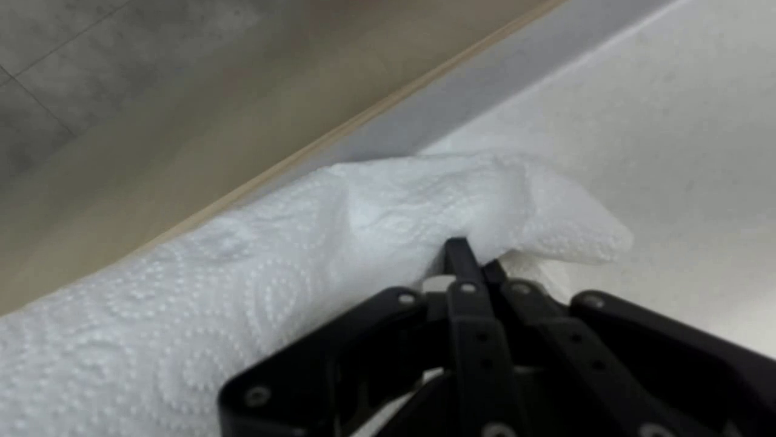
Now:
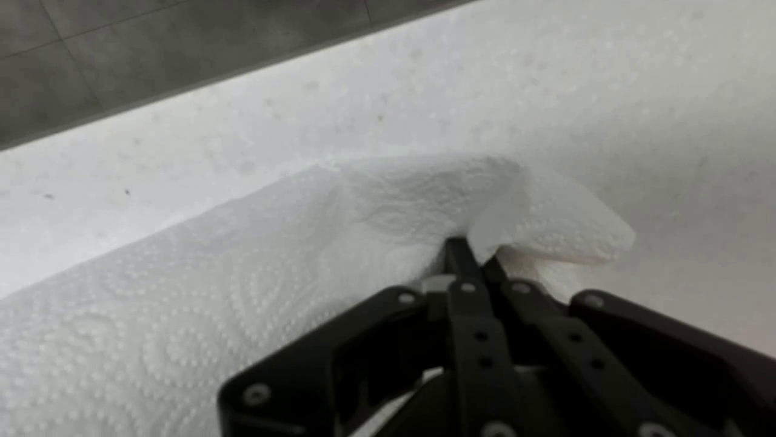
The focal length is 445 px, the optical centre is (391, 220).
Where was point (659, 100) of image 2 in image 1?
[638, 147]
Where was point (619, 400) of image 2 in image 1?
on the gripper
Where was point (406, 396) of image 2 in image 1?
on the gripper
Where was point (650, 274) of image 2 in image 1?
[652, 273]
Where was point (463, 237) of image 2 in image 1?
moved
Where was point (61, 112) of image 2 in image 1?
[39, 150]
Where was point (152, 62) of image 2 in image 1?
[111, 77]
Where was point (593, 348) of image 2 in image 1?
on the gripper
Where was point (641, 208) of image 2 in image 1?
[636, 229]
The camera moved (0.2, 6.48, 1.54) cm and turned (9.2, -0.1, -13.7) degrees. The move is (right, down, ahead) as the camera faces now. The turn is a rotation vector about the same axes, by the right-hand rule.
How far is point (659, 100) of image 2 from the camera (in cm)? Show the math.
Same point in image 1: (638, 147)
Lens distortion: small
With the camera's turn undone = (638, 147) rotated by (-9.2, 0.1, 13.7) degrees = (640, 279)
Shift in y = 279 - 100 = 179 px
Pixels from centre = 279 - 220 = 59 px
Depth = (focal length × move down - pixels from centre × move ahead) / shift = (445 × 6.48 - 59 × 1.54) / 179 = (2883.6 - 90.86) / 179 = 2792.74 / 179 = 15.6 cm
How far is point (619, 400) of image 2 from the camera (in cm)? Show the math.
Same point in image 1: it moves with the camera, so can't triangulate
Depth by eye ≈ 7.7 cm
